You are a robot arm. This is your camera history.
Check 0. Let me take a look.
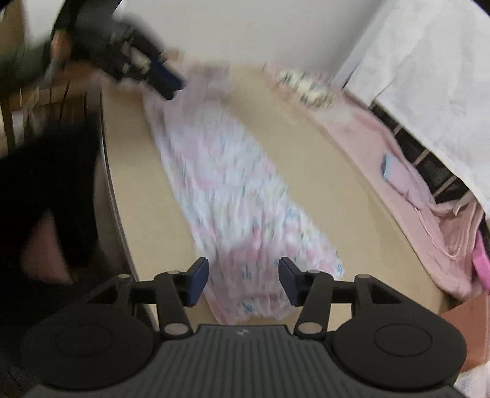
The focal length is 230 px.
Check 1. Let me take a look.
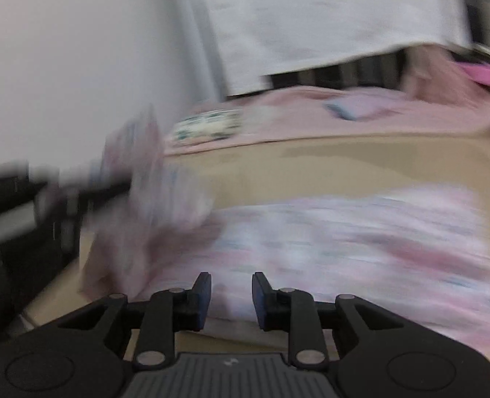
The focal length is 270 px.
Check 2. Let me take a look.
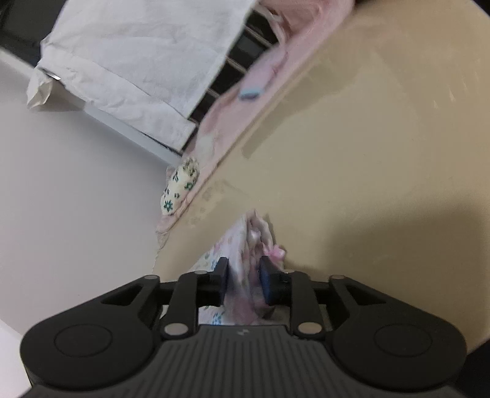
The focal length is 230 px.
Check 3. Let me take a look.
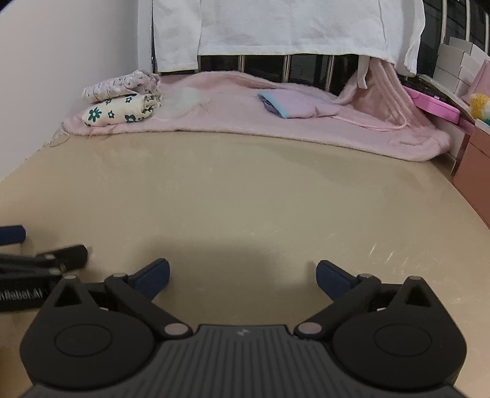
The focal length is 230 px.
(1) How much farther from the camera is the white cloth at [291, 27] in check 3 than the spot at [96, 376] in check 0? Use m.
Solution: 0.407 metres
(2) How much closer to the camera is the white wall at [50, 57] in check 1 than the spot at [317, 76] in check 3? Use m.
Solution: 0.173 metres
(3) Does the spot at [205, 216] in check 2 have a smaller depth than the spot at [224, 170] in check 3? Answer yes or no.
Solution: no
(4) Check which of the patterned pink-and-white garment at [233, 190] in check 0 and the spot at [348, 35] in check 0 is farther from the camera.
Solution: the spot at [348, 35] in check 0
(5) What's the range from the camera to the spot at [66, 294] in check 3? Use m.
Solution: about 0.063 metres
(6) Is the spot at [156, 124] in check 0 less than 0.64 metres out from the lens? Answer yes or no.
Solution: yes
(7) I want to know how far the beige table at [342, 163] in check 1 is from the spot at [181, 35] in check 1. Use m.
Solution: about 0.794 metres
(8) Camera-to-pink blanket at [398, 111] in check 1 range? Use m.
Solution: about 0.560 metres
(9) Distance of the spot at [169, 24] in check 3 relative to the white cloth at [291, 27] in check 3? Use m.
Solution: about 0.314 metres
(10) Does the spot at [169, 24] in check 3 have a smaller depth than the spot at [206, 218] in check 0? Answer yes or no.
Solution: no
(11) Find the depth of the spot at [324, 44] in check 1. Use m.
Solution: about 0.644 metres
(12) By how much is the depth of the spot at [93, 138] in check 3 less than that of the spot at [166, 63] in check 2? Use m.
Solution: 0.246 metres
